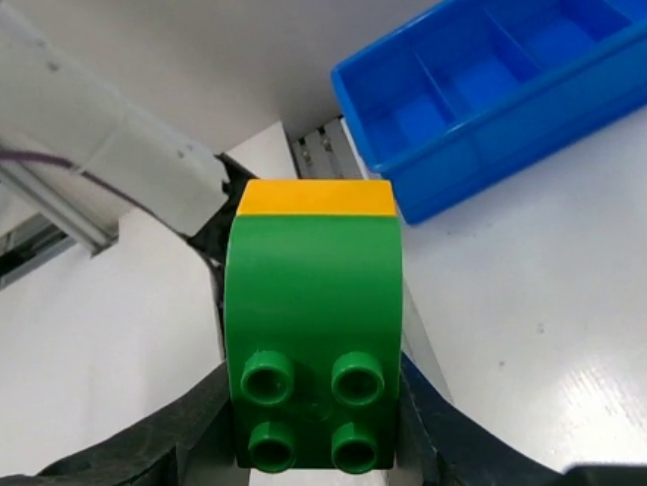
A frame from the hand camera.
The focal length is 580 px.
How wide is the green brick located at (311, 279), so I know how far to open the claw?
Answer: 0.031 metres
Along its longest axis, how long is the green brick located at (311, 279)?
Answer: 0.050 metres
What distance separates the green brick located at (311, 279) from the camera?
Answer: 0.101 metres
